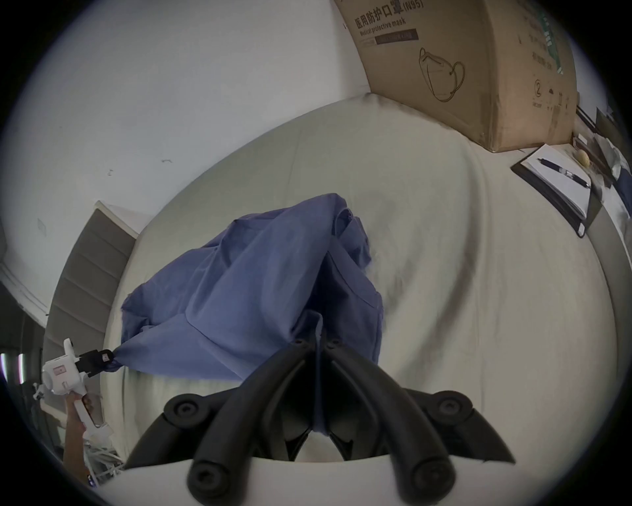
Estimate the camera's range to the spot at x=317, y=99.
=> Estimated at 56.7 centimeters.
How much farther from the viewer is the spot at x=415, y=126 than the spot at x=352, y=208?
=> Looks like 6.6 centimeters.
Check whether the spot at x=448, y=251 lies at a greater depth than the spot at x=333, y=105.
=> no
